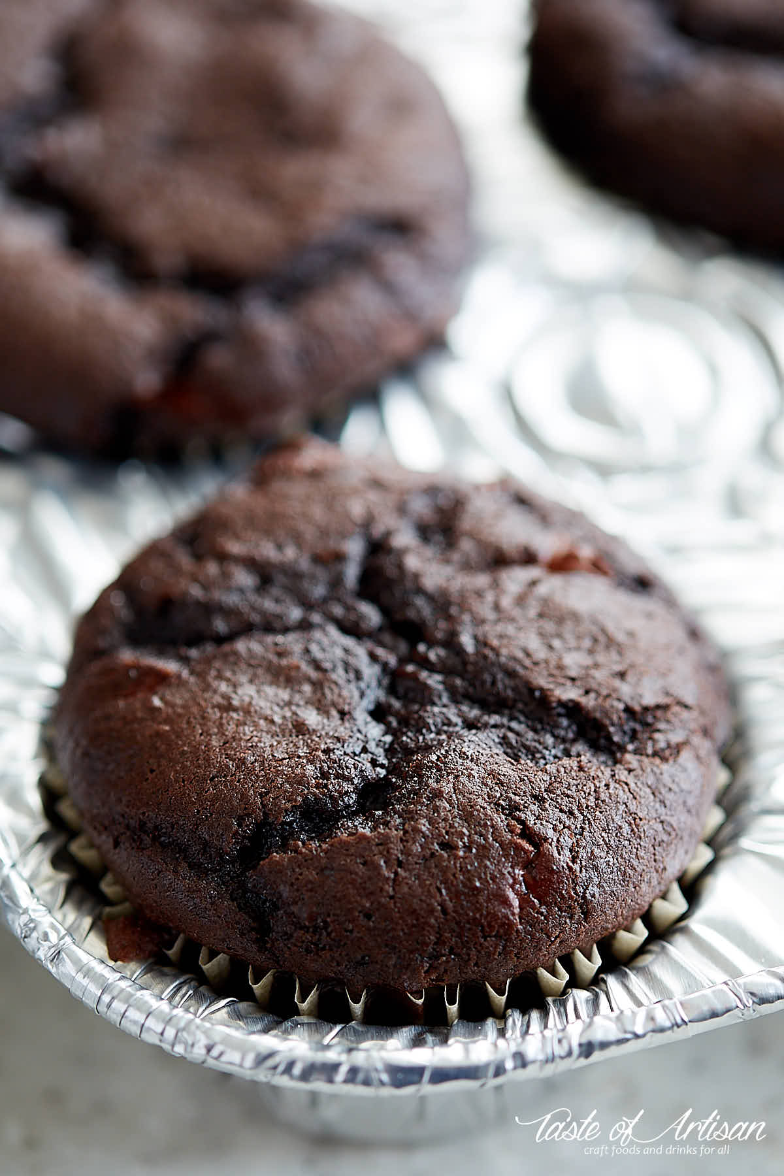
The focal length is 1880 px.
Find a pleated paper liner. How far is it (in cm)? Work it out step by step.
Location: (388, 999)
Edges: (106, 915), (660, 934)
Apparent size = √((660 - 106)² + (934 - 915)²) = 554 px
Actual size ≈ 6.0 cm
Depth = focal length · actual size / apparent size = 1880 · 6.0 / 554 = 20.4 cm
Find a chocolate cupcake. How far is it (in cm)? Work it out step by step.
Location: (388, 728)
Edges: (59, 718), (722, 742)
Apparent size = √((722 - 59)² + (742 - 718)²) = 663 px
Actual size ≈ 7.3 cm
Depth = focal length · actual size / apparent size = 1880 · 7.3 / 663 = 20.7 cm
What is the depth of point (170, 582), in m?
0.224
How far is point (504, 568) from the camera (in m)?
0.222
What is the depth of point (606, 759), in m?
0.207
